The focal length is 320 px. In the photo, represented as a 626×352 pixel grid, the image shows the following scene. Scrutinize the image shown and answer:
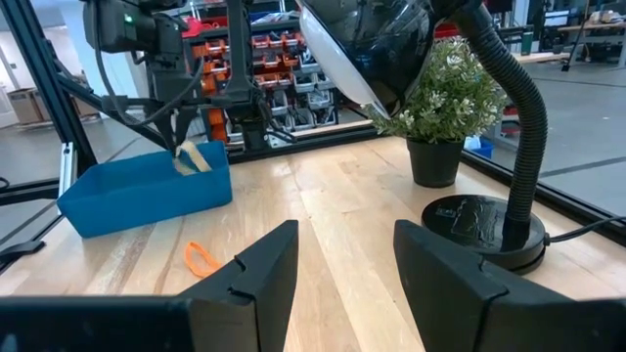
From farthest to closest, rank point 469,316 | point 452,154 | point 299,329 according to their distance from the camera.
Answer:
point 452,154, point 299,329, point 469,316

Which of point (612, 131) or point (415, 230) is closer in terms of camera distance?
point (415, 230)

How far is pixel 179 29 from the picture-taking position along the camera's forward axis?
468 mm

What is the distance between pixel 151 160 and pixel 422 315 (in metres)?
0.64

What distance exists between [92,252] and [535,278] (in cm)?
54.0

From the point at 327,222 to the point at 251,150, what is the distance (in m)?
0.35

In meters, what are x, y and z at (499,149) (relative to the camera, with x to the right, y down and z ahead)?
(1.601, -0.249, 2.731)

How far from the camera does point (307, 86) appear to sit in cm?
218.1

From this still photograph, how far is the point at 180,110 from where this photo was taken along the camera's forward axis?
0.48 meters

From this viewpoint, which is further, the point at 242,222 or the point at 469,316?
the point at 242,222

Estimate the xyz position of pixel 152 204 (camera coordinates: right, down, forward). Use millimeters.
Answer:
(-250, 42, 484)

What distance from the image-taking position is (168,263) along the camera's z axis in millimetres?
396

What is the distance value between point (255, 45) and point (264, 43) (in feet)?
0.20

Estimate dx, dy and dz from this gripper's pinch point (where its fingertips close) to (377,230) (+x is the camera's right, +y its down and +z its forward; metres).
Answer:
(0.069, 0.049, 0.298)

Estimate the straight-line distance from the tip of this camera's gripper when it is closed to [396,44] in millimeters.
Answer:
175

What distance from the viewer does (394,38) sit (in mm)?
230

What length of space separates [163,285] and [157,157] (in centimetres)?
33.0

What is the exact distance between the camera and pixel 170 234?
0.46 meters

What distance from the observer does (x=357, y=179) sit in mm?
558

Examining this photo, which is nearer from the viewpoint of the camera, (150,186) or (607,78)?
(150,186)

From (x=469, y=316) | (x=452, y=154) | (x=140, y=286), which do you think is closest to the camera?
(x=469, y=316)

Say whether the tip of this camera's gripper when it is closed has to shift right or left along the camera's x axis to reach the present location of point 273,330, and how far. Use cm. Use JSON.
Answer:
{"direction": "left", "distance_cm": 2.0}

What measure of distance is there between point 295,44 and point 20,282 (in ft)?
6.77

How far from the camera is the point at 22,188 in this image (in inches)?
26.25

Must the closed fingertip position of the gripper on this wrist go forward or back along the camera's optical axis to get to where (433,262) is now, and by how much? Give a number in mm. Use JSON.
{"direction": "back", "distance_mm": 31}

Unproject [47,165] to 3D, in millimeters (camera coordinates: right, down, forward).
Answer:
(-2704, -122, 3166)

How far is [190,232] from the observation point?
461 millimetres
